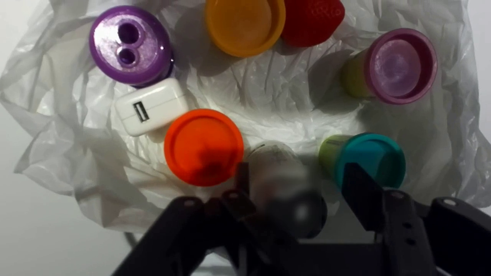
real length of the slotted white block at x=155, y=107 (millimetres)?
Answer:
44 mm
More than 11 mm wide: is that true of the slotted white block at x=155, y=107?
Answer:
Yes
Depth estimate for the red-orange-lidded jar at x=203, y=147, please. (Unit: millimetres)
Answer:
185 mm
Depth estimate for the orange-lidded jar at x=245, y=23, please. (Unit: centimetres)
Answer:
17.7 cm
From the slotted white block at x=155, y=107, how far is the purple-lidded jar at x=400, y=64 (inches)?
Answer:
6.7 in
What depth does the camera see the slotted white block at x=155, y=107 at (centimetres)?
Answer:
18.2 cm
